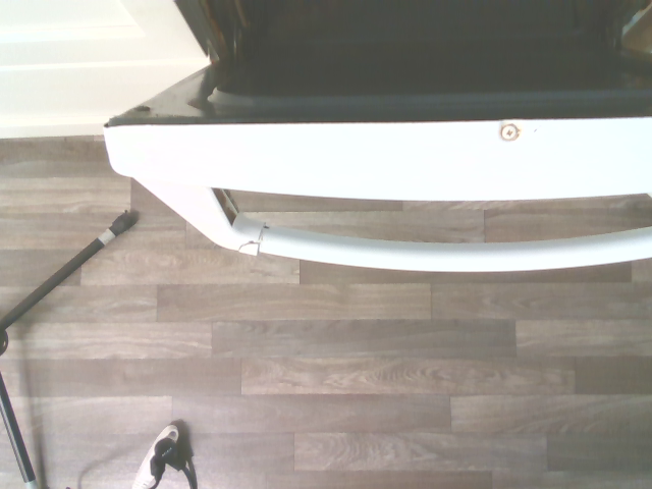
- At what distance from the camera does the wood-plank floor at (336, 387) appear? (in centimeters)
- Somewhere near 101.7 centimeters.
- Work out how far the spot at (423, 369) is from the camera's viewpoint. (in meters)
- Looks like 1.015 meters.
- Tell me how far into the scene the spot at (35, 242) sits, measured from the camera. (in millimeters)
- 1051 millimeters, roughly.
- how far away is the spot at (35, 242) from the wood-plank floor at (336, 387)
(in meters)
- Roughly 0.562 meters.
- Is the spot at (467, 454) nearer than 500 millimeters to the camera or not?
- No.
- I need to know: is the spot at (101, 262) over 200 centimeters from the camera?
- No.
